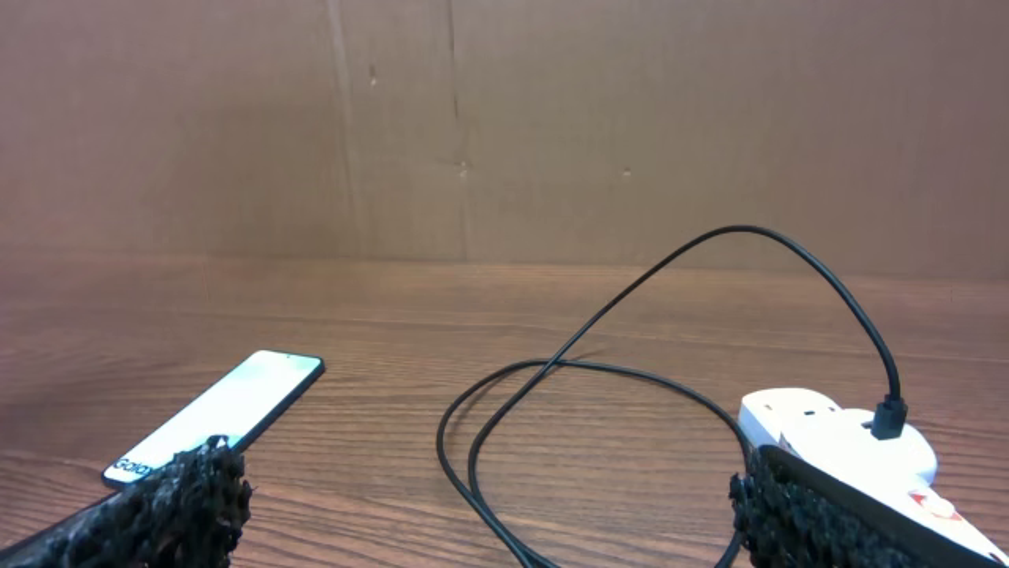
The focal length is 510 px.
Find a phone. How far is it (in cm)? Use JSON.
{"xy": [237, 409], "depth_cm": 39.5}
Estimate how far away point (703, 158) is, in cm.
56.3
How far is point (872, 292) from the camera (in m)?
0.54
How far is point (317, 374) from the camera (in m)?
0.44
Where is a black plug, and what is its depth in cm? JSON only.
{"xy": [891, 409], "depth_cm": 26.1}
